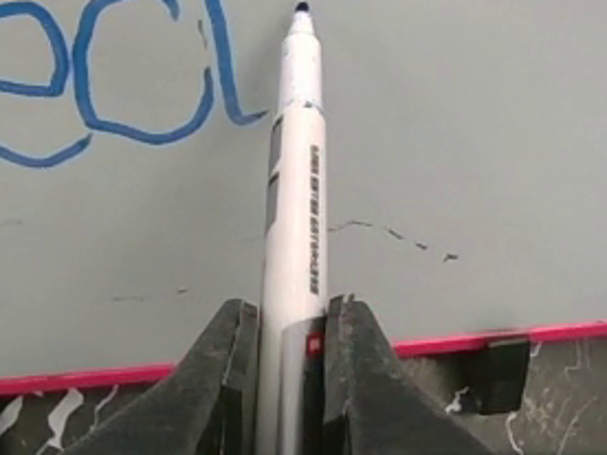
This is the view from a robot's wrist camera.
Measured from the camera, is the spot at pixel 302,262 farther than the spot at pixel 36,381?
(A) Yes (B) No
(B)
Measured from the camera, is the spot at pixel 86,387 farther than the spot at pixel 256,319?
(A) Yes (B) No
(A)
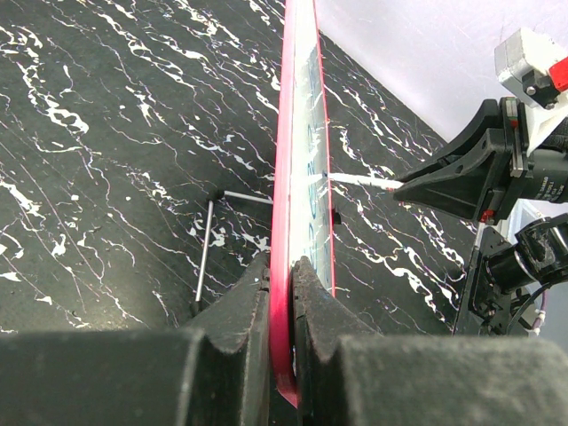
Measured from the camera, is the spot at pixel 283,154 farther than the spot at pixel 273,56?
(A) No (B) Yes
(A)
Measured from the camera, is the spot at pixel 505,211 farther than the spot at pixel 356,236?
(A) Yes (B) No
(B)
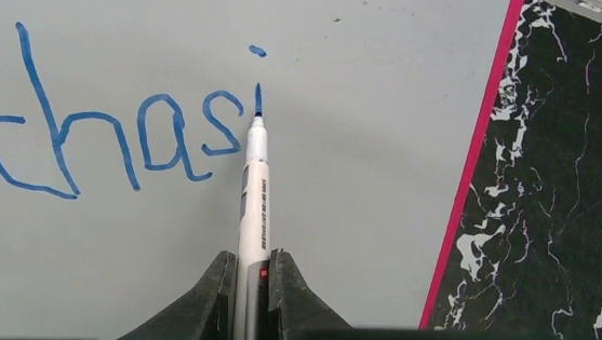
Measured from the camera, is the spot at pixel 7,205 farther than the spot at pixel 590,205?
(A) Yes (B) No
(B)
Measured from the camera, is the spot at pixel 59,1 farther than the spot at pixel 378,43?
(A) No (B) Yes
(A)
